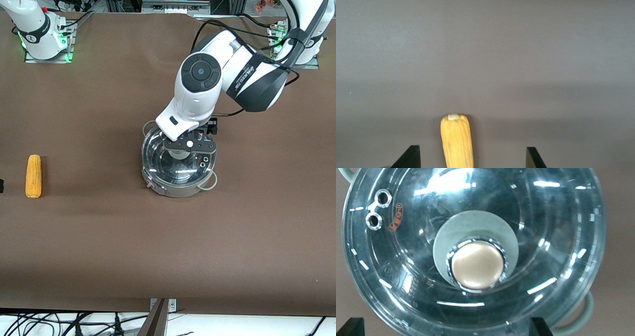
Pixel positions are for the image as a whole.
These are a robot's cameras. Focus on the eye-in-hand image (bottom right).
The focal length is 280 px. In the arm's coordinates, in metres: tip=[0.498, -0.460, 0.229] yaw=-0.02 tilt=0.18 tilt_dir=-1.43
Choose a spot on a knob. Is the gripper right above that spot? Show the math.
Knob: at (479, 264)
Going straight down, the gripper lands at: (449, 283)
Error right in the picture ≈ 0.023 m
Error up in the picture ≈ 0.018 m
Picture right, in the arm's axes = (cos(yaw), sin(yaw)) = (cos(-0.02), sin(-0.02)) = (1.000, -0.020)
Picture up, in the arm's axes = (-sin(yaw), cos(yaw)) = (0.020, 1.000)
Move = error right × picture right + error up × picture up = 0.023 × (1.000, -0.020) + 0.018 × (0.020, 1.000) = (0.023, 0.018) m
Goal = tip + move = (0.498, -0.460) + (0.023, 0.018) = (0.521, -0.442) m
Length of the move = √(0.023² + 0.018²) = 0.029 m
Lined up (within 0.02 m)? 0.029 ≥ 0.02, so no
